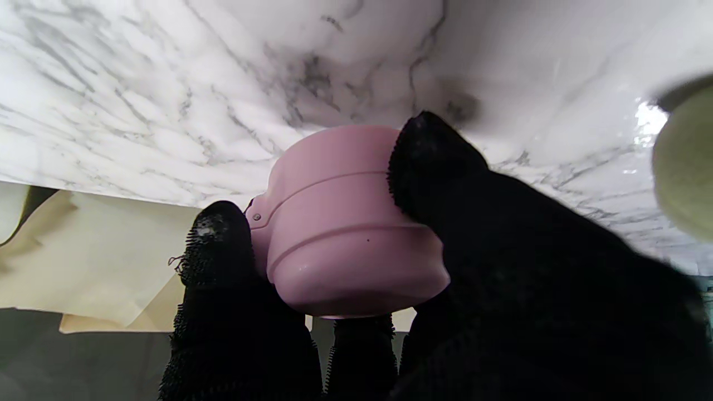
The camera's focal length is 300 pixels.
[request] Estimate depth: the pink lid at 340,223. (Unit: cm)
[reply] 8.0 cm
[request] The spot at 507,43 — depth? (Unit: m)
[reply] 0.097 m
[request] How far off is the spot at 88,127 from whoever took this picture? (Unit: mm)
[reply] 175 mm
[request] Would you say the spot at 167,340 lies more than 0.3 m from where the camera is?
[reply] yes
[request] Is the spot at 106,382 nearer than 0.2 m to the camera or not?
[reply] no
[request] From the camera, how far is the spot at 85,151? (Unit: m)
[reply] 0.213 m
